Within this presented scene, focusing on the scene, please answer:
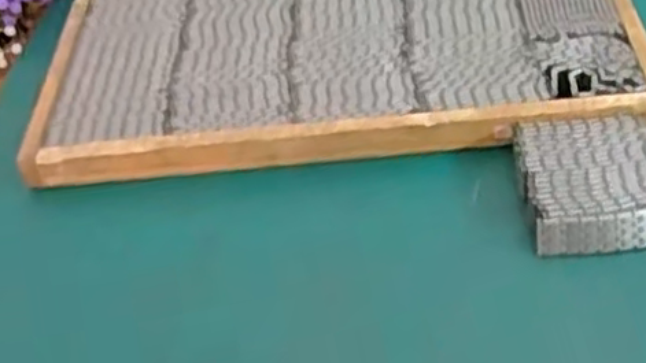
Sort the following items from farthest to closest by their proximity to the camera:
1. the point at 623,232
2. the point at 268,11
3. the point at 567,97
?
1. the point at 268,11
2. the point at 567,97
3. the point at 623,232

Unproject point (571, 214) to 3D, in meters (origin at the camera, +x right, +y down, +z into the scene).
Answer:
(0.134, 0.018, 0.486)

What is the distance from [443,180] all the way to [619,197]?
10.2 centimetres

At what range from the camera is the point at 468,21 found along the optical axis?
0.606m

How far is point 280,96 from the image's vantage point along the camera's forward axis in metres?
0.572

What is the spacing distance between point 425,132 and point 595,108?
102mm

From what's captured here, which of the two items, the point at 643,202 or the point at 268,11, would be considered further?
the point at 268,11

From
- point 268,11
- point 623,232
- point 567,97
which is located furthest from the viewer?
point 268,11

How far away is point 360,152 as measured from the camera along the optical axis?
544 mm

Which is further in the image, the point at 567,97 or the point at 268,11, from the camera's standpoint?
the point at 268,11

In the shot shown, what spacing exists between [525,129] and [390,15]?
14.3cm

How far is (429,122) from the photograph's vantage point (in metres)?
0.539

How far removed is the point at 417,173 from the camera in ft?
1.787

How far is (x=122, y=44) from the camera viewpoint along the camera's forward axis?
630 millimetres

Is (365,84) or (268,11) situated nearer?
(365,84)

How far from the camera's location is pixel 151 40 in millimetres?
630

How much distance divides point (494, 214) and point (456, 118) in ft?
0.207

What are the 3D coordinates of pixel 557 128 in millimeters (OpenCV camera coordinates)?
(139, -32, 528)

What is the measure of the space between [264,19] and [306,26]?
0.033m

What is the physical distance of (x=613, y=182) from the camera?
496mm

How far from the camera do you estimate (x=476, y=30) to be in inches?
23.55

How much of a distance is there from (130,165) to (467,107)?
208mm

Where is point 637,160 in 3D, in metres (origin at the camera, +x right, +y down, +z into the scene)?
(0.178, -0.012, 0.506)
